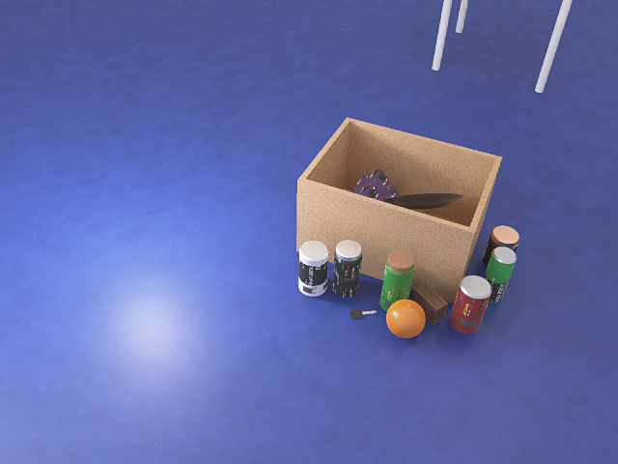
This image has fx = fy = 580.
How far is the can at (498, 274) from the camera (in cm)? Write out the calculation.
Actual span ≈ 5.3 cm
Endpoints: (485, 270), (509, 278)
Span in the image = sqrt((509 - 485)^2 + (278 - 270)^2) = 25 px
Depth = focal length * actual span / span in the image = 580 * 5.3 / 25 = 123.0 cm
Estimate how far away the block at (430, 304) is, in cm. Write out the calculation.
Actual span ≈ 8.7 cm
Endpoints: (416, 290), (444, 318)
Span in the image = sqrt((444 - 416)^2 + (318 - 290)^2) = 40 px
Depth = focal length * actual span / span in the image = 580 * 8.7 / 40 = 126.2 cm
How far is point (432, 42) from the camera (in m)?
2.37
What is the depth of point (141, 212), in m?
1.55
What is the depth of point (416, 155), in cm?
147.0
